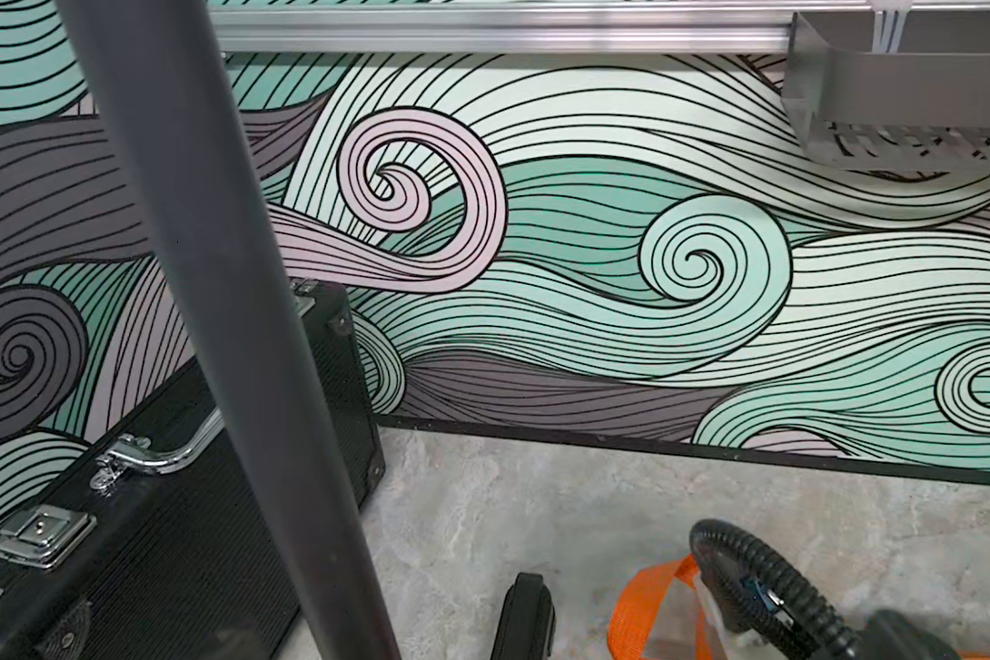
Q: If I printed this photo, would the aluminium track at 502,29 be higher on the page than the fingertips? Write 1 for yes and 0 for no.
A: 1.
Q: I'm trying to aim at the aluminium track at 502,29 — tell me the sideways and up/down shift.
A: That's 4cm to the left and 4cm up.
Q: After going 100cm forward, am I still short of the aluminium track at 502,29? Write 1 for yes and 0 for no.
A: 0
